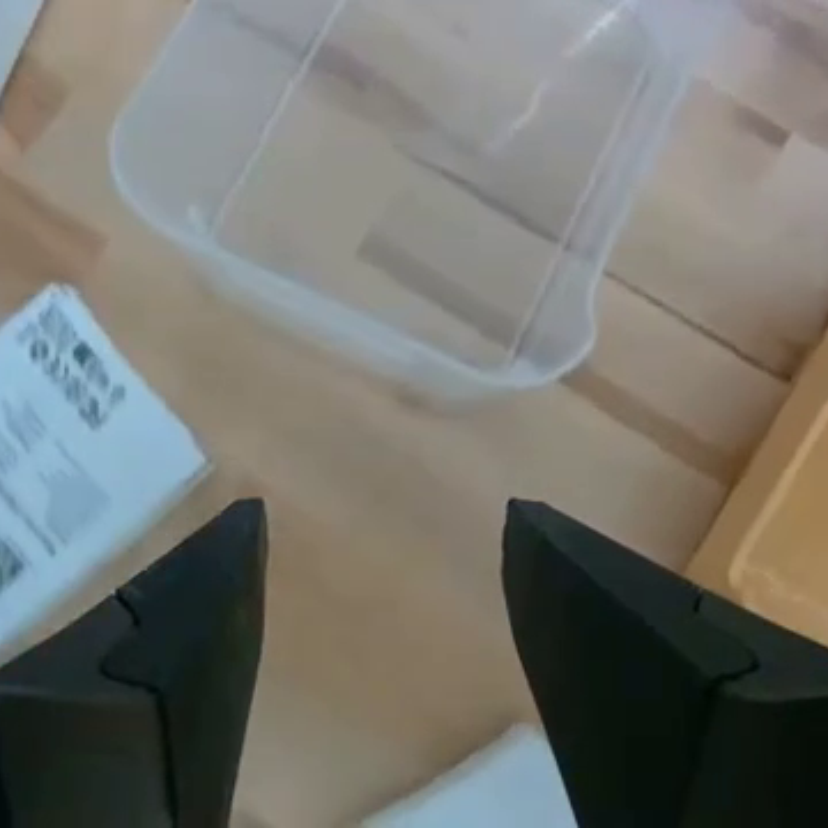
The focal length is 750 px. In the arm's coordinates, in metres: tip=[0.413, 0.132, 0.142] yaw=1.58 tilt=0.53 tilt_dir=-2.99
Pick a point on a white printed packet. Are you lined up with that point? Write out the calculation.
White printed packet: at (37, 458)
Spot straight below the gripper: (397, 540)
Offset right in the picture ≈ -0.115 m
Offset up in the picture ≈ 0.026 m
Picture right, in the arm's axes = (cos(yaw), sin(yaw)) = (cos(1.58), sin(1.58)) = (-0.009, 1.000)
Picture up, in the arm's axes = (-sin(yaw), cos(yaw)) = (-1.000, -0.009)
Move = offset right * picture right + offset up * picture up = -0.115 * (-0.009, 1.000) + 0.026 * (-1.000, -0.009) = (-0.025, -0.115) m
Goal = tip + move = (0.413, 0.132) + (-0.025, -0.115) = (0.388, 0.017) m
Length of the move = sqrt((-0.025)^2 + (-0.115)^2) = 0.118 m
Lined up (within 0.02 m)? 0.118 >= 0.02, so no
